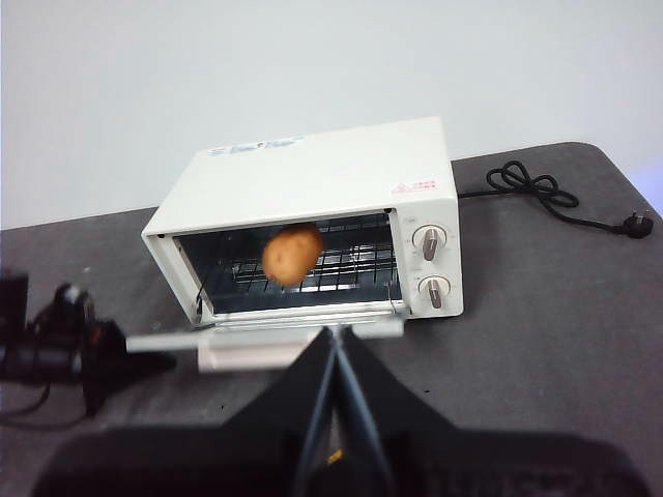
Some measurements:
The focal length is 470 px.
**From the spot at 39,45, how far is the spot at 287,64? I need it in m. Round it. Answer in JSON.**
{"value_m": 0.43}

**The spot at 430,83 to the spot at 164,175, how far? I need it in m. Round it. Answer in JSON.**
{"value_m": 0.56}

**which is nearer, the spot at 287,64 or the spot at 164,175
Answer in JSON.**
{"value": "spot at 287,64"}

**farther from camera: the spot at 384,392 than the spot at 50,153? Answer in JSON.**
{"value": false}

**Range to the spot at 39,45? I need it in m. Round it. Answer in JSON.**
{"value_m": 0.80}

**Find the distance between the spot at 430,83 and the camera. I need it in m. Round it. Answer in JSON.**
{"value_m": 0.84}

